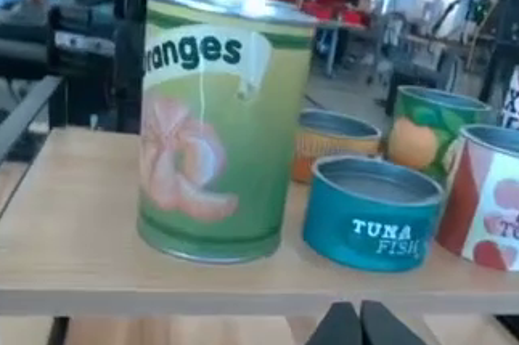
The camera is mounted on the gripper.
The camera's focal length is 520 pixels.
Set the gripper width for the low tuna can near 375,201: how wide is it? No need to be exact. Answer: 6 cm
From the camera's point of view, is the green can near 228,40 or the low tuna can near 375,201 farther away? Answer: the low tuna can
